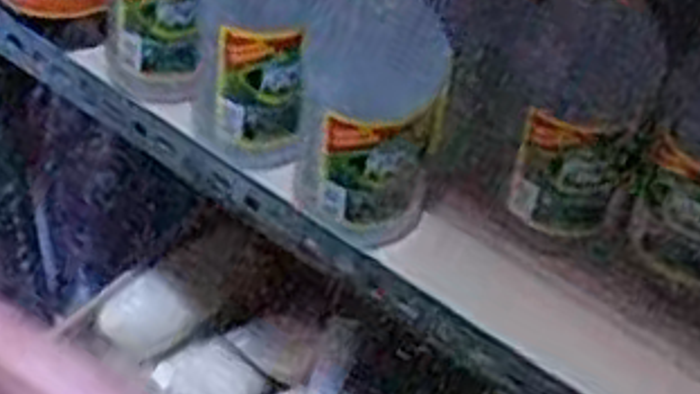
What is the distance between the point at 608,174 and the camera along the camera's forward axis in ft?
1.92

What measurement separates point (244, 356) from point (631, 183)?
34.1 cm

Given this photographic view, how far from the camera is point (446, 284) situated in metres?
0.61

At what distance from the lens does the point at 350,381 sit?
0.79 metres

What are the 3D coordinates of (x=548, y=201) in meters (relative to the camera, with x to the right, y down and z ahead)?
(0.090, 0.002, 0.612)

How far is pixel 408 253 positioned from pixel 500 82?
97 mm

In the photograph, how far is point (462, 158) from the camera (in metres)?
0.62

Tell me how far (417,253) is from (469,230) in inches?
1.32

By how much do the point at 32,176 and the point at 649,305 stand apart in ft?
1.36

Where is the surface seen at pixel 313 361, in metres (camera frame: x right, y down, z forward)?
(-0.022, 0.098, 0.791)

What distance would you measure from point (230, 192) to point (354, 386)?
0.18 metres

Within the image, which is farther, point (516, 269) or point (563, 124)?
point (516, 269)

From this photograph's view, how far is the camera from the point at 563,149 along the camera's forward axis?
0.58m

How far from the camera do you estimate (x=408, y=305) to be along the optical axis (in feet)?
2.00

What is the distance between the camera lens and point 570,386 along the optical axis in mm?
572

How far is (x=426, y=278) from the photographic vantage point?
607 millimetres

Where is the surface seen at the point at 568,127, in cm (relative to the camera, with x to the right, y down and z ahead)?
(9.3, -3.0, 57.2)

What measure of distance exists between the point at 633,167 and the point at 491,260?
9.0cm

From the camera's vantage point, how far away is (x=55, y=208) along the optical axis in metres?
0.86
